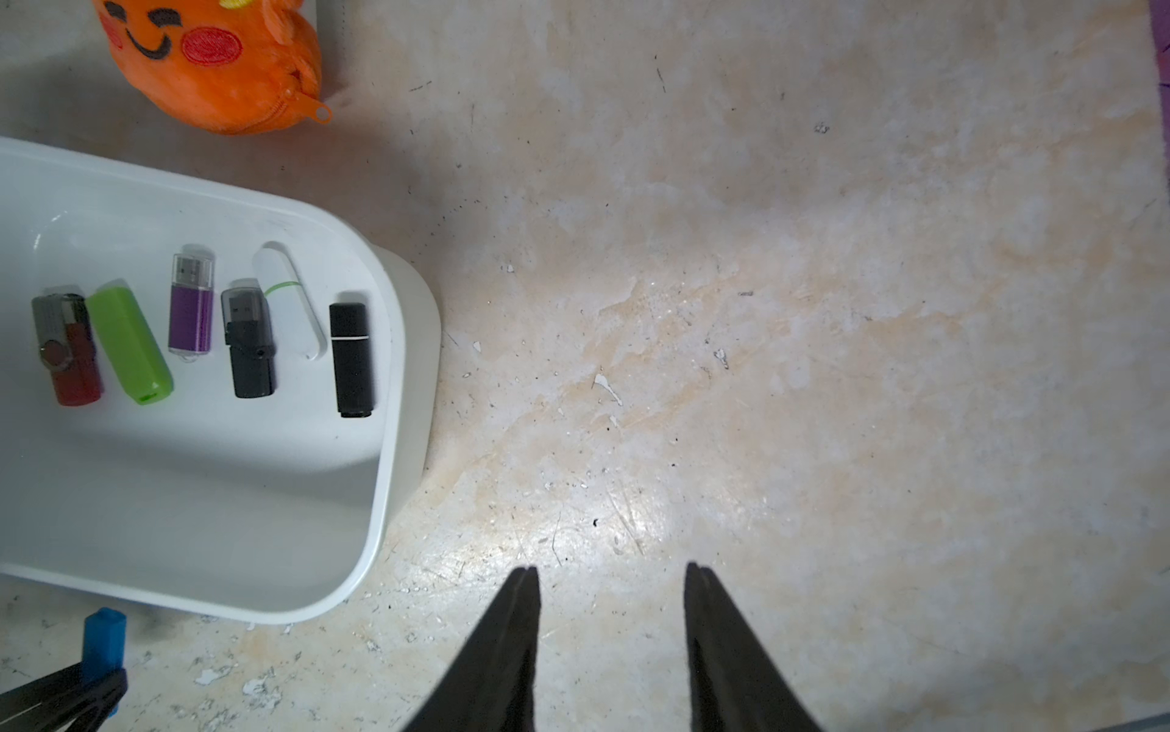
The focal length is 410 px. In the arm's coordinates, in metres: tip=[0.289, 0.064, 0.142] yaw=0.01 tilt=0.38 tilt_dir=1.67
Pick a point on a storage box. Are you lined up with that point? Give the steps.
Storage box: at (405, 355)
Spot straight below the gripper: (603, 435)
Offset right in the picture ≈ -0.076 m
Offset up in the picture ≈ 0.047 m
Picture right, in the arm's axes = (cos(yaw), sin(yaw)) = (cos(0.01), sin(0.01)) = (1.000, 0.010)
Picture up, in the arm's axes = (-sin(yaw), cos(yaw)) = (-0.010, 1.000)
Move = offset right · picture right + offset up · picture up = -0.076 · (1.000, 0.010) + 0.047 · (-0.010, 1.000) = (-0.076, 0.046) m
Target = tip + move = (0.289, 0.064) + (-0.076, 0.046) = (0.213, 0.110) m
Length of the move = √((-0.076)² + 0.046²) = 0.089 m
Lined up (within 0.02 m)? 0.089 ≥ 0.02, so no
